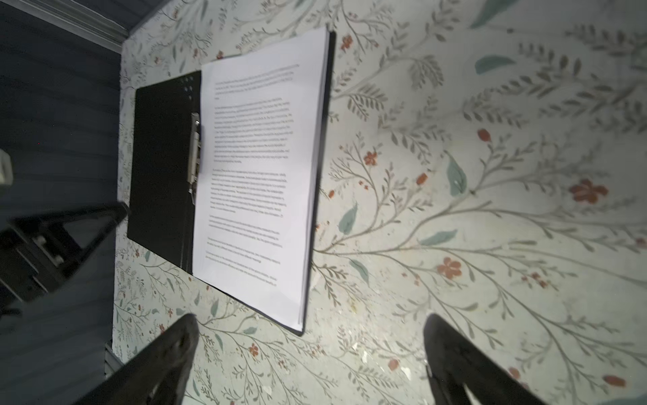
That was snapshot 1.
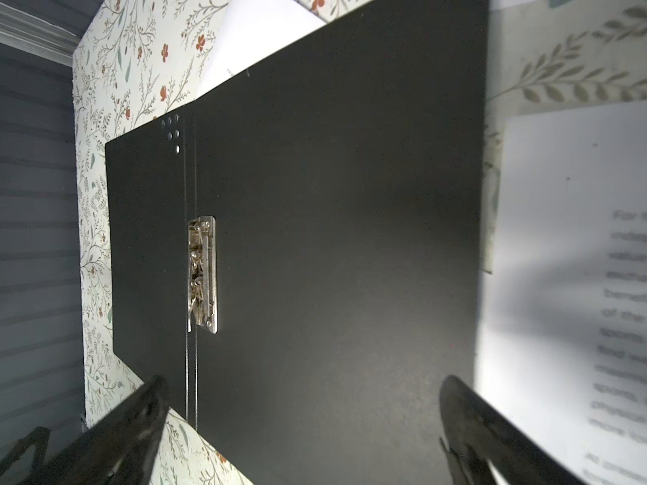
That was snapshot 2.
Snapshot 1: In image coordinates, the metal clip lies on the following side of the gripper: left.
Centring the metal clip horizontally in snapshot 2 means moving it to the right.
